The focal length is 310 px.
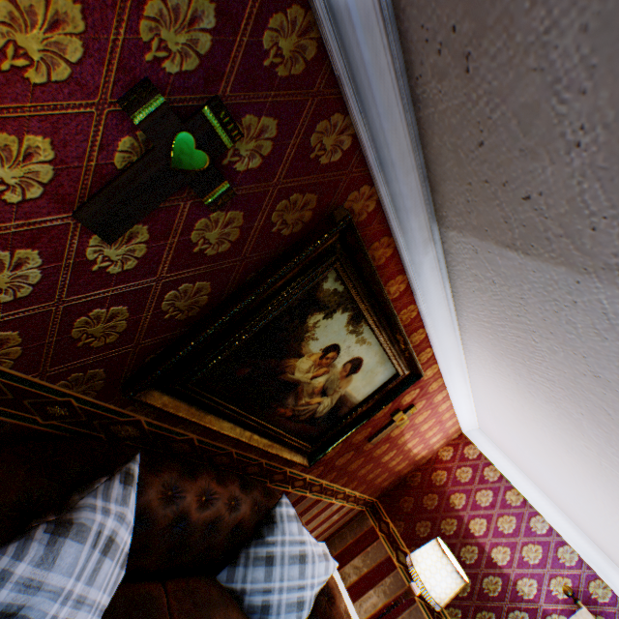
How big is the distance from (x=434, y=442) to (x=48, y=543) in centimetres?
467

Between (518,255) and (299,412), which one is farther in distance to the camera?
(299,412)

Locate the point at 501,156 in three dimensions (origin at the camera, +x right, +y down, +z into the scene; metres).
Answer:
(0.67, -0.53, 1.07)

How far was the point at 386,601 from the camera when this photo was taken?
4.26m

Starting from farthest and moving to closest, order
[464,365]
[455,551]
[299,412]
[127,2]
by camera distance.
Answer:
[455,551] > [464,365] > [299,412] > [127,2]

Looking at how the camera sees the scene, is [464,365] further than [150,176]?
Yes

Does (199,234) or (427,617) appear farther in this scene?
(427,617)

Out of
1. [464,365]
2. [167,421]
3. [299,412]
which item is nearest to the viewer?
[167,421]

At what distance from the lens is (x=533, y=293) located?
56.6 inches

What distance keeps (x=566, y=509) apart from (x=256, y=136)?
16.7 ft

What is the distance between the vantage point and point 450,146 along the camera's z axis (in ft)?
4.09

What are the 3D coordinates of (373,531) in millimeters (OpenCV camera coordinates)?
(988, 3409, 4754)

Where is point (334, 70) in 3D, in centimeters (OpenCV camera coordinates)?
(9, -90, 117)

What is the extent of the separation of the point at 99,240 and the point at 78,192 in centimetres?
17

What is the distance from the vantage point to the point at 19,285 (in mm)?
1110

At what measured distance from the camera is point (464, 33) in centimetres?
90

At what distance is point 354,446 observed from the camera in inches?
131

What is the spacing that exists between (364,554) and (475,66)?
5785 millimetres

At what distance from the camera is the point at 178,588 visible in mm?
1865

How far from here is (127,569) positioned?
68.4 inches

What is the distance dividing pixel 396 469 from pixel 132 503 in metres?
3.97

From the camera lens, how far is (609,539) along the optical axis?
9.93ft

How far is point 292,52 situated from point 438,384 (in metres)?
3.25
